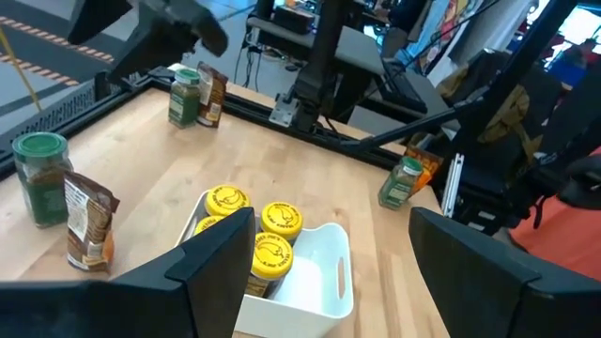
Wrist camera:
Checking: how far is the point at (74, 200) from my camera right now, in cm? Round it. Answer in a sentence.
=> The point at (74, 200) lies at roughly 30 centimeters from the camera.
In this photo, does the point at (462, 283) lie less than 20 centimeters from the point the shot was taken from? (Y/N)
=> Y.
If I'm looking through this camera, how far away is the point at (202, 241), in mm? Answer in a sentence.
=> The point at (202, 241) is at a depth of 78 millimeters.
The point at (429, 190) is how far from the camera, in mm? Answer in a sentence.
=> The point at (429, 190) has a depth from the camera of 750 millimeters.
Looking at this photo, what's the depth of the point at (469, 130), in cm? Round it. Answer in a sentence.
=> Looking through the camera, the point at (469, 130) is about 69 centimeters away.
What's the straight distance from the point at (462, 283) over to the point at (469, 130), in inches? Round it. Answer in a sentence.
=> Between the point at (462, 283) and the point at (469, 130), the distance is 28 inches.
